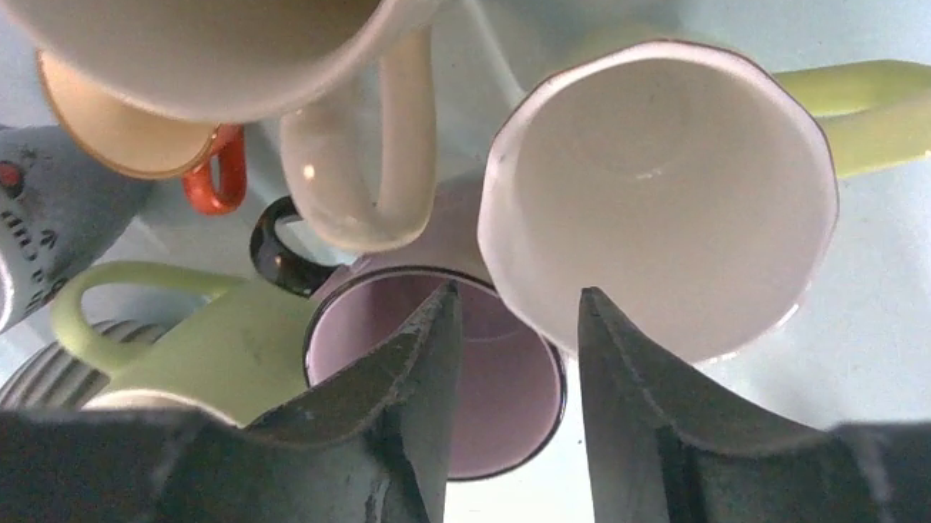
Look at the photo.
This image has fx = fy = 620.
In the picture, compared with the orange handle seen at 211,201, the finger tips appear lower.
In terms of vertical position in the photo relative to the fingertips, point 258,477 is further down.
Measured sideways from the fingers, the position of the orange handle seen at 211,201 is 0.114 metres left.
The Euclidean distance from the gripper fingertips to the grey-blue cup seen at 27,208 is 0.182 metres.
